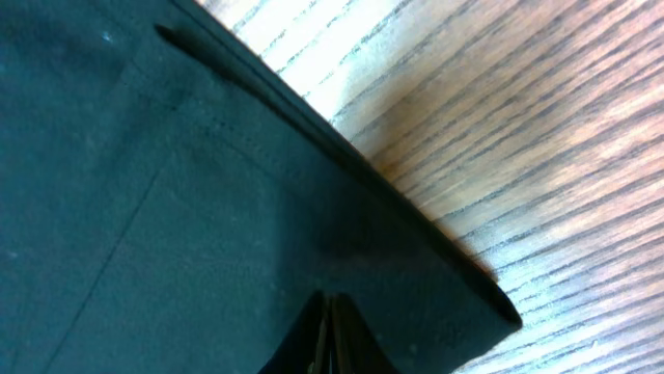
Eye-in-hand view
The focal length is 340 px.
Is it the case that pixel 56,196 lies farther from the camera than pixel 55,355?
No
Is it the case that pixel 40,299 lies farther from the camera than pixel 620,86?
Yes
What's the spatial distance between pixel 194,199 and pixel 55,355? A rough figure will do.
About 120mm
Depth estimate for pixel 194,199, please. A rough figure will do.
About 124mm
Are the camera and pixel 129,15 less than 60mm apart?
No
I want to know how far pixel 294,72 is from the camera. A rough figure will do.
About 108mm
